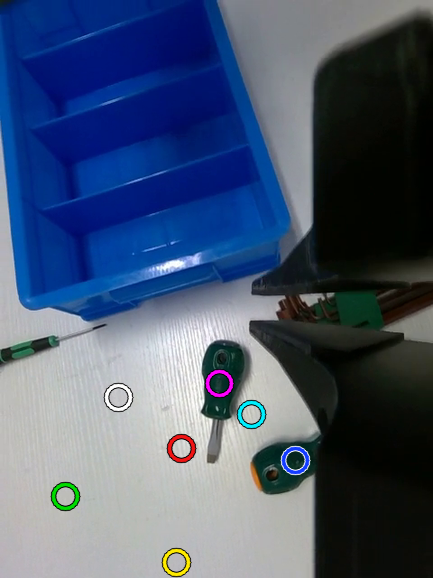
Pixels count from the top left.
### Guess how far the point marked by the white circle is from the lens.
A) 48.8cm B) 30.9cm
B) 30.9cm

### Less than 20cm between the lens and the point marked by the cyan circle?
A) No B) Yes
A) No

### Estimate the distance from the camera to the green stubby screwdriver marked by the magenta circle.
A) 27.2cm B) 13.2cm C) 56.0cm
A) 27.2cm

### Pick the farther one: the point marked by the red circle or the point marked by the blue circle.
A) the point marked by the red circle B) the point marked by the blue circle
A) the point marked by the red circle

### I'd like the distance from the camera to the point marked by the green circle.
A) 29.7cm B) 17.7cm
A) 29.7cm

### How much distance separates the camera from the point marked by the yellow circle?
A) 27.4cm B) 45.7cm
A) 27.4cm

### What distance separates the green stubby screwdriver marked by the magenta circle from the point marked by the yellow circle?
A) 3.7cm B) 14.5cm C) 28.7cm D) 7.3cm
B) 14.5cm

